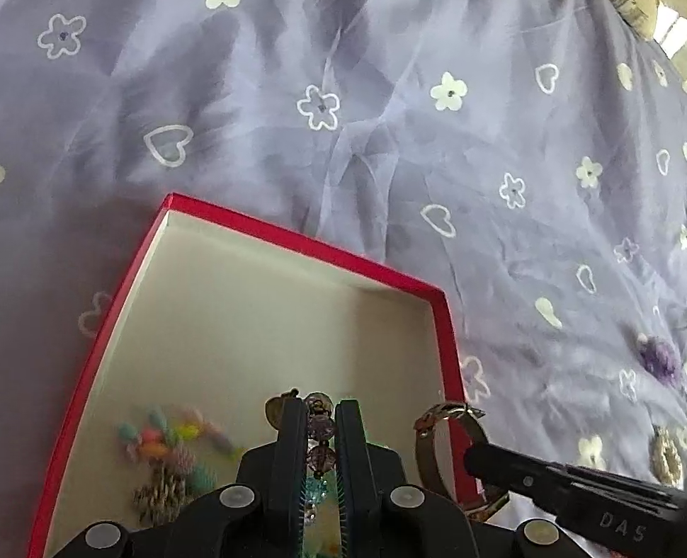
Of the two, the point at (x=75, y=227) and the point at (x=467, y=236), the farther is the point at (x=467, y=236).
The camera is separated from the point at (x=548, y=83) by 44.9 centimeters.
Seen from the camera, the point at (x=571, y=253) lies at a depth of 50.0 centimeters.
